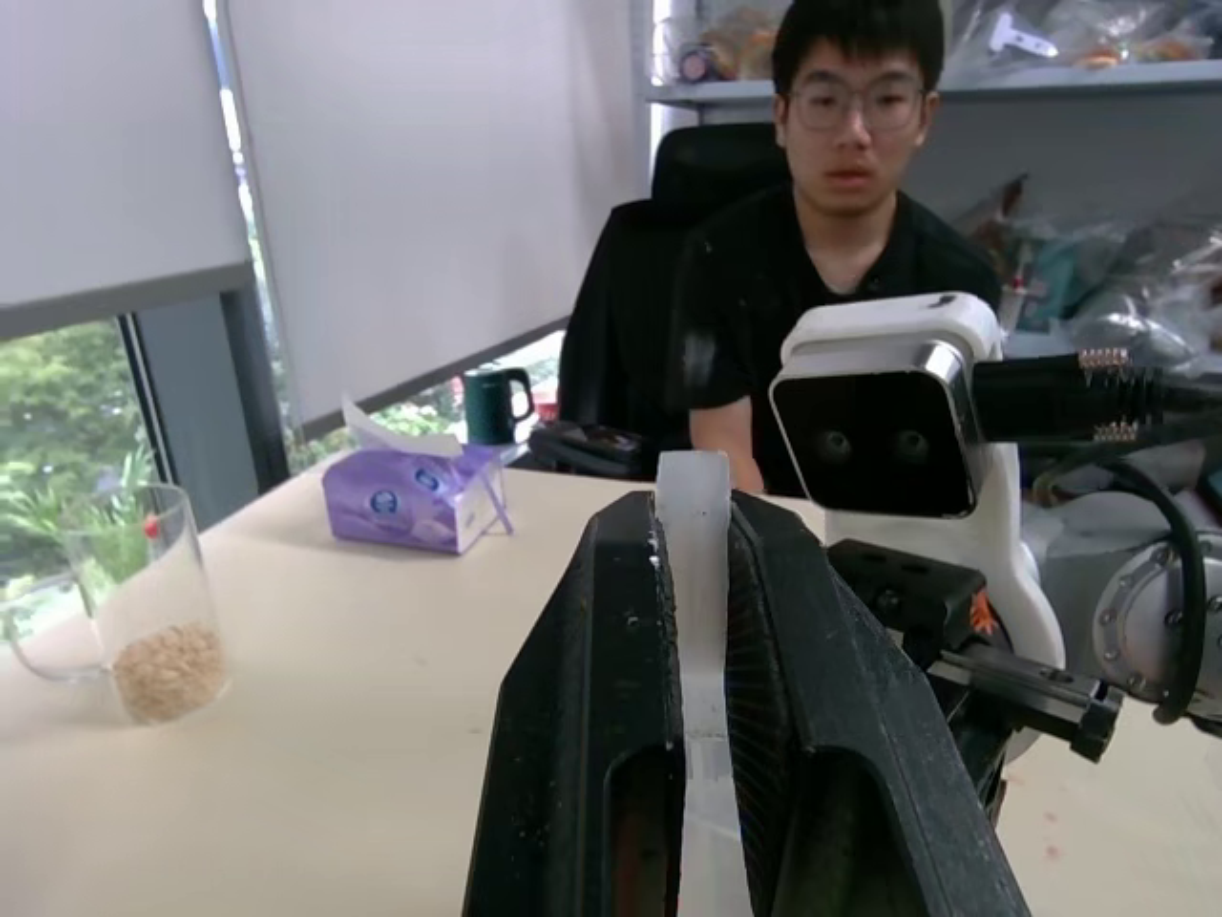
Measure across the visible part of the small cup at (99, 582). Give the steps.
Real size ≈ 12.2 cm
Opposite edges: (82, 505), (131, 717)
Apparent size = √((131 - 82)² + (717 - 505)²) = 218 px
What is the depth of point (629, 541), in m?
0.085
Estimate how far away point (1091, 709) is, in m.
0.138
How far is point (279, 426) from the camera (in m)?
0.977
